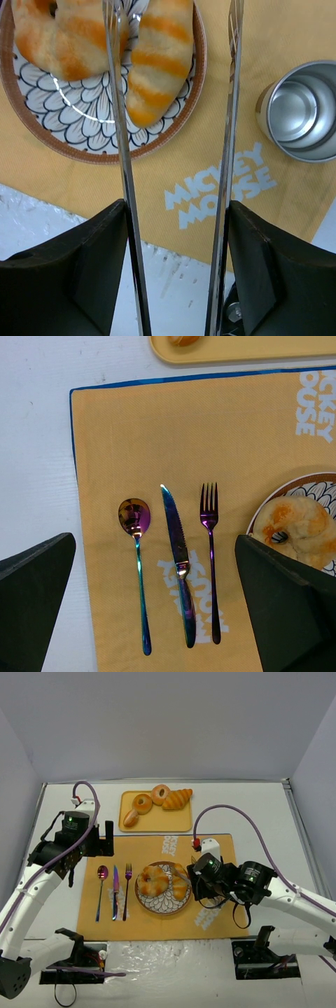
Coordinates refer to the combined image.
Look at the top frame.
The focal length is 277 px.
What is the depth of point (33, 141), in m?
0.320
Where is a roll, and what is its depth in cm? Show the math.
Position in the image: (161, 62)
Edges: (131, 60), (191, 65)
Apparent span = √((191 - 131)² + (65 - 60)²) = 60 px
Real span ≈ 5.4 cm
Depth = focal length · real span / apparent span = 277 · 5.4 / 60 = 24.9 cm
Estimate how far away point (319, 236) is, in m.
0.313
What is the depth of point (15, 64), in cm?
27.7
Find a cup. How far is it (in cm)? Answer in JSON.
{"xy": [312, 108], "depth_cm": 28.4}
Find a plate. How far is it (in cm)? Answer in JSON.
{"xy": [89, 106], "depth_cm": 29.7}
